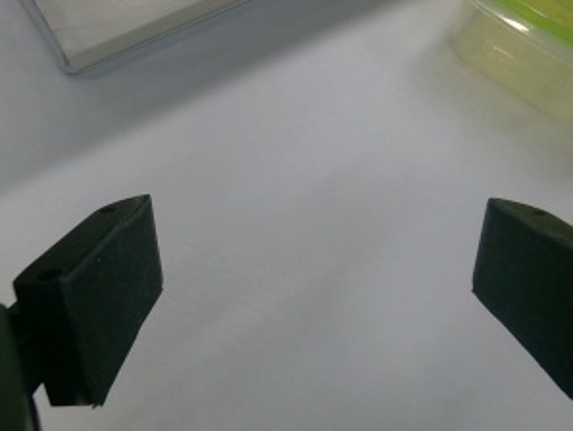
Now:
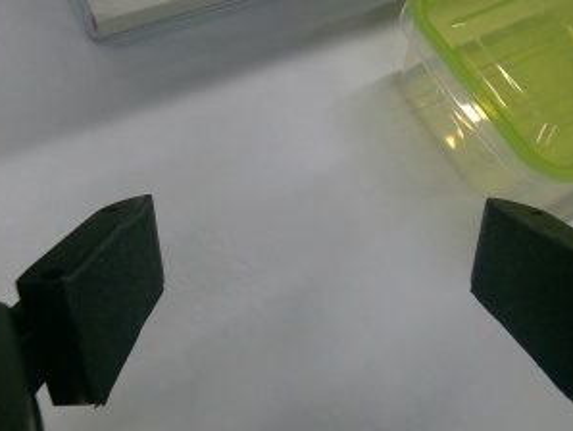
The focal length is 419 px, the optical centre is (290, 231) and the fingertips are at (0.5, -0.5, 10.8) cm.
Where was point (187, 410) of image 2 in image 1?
[190, 415]
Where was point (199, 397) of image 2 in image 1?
[200, 401]
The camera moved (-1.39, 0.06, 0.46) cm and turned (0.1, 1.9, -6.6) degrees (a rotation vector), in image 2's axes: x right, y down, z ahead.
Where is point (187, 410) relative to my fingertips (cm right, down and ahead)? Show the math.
Same point in image 1: (190, 415)
Lens distortion: small
Without the rotation = (190, 415) rotated by (-0.1, -1.9, 6.6) degrees = (154, 404)
Shift in x = 154 - 187 = -33 px
Pixels from centre = 154 - 290 = -136 px
Depth = (focal length × move right - pixels from centre × move ahead) / shift = (419 × (-1.39) - (-136) × 0.46) / (-33) = (-582.41 - (-62.56)) / (-33) = -519.85 / (-33) = 15.8 cm
Right of the camera = (x - centre x) × depth / focal length = (187 - 290) × 15.8 / 419 = -3.9 cm
Down from the camera = (y - centre y) × depth / focal length = (410 - 231) × 15.8 / 419 = 6.7 cm
Offset = (right, down, depth) - fingertips = (-3.9, 6.7, 15.8) - (0.5, -0.5, 10.8) = (-4.4, 7.2, 5.0) cm
Between the fingers? no
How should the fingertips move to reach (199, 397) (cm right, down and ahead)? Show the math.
Same point in image 1: (200, 401)
Lens distortion: small
Without the rotation = (200, 401) rotated by (-0.1, -1.9, 6.6) degrees = (166, 391)
Shift in x = 166 - 199 = -33 px
Pixels from centre = 166 - 290 = -124 px
Depth = (focal length × move right - pixels from centre × move ahead) / shift = (419 × (-1.39) - (-124) × 0.46) / (-33) = (-582.41 - (-57.04)) / (-33) = -525.37 / (-33) = 15.9 cm
Right of the camera = (x - centre x) × depth / focal length = (199 - 290) × 15.9 / 419 = -3.5 cm
Down from the camera = (y - centre y) × depth / focal length = (397 - 231) × 15.9 / 419 = 6.3 cm
Offset = (right, down, depth) - fingertips = (-3.5, 6.3, 15.9) - (0.5, -0.5, 10.8) = (-4.0, 6.8, 5.1) cm
Between the fingers? no
